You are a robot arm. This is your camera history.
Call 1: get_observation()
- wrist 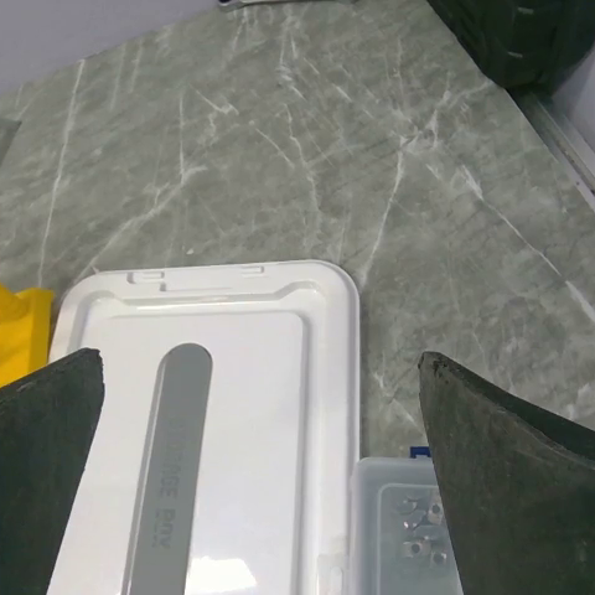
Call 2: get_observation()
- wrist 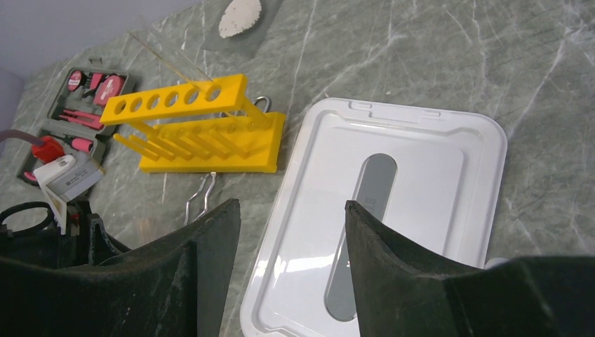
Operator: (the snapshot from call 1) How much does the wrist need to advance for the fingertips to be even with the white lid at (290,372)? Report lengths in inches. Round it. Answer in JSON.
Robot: {"result_in": 4}
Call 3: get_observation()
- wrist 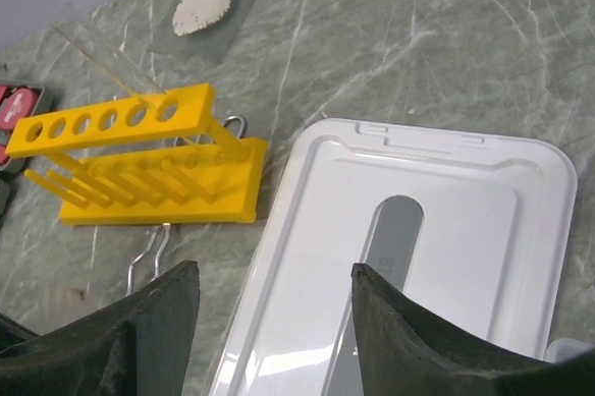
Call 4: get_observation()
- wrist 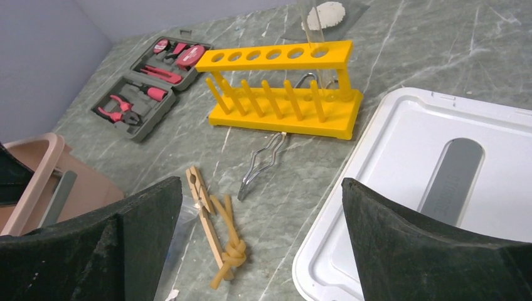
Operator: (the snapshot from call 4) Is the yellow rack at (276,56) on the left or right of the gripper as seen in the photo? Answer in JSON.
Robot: {"result": "right"}
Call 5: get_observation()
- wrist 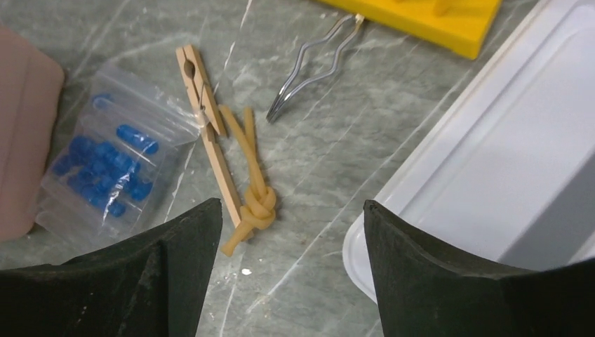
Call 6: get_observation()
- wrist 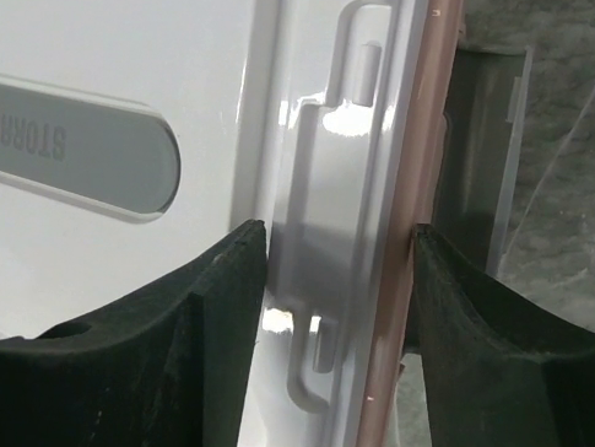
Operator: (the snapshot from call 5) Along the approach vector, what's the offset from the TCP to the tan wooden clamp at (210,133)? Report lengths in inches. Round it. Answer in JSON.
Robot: {"result_in": 4}
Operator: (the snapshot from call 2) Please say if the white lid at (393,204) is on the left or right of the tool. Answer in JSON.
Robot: {"result": "right"}
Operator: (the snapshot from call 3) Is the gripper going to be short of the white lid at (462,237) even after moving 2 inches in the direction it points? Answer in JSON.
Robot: {"result": true}
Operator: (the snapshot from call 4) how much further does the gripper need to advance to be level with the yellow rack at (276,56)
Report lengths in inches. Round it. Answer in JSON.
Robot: {"result_in": 10}
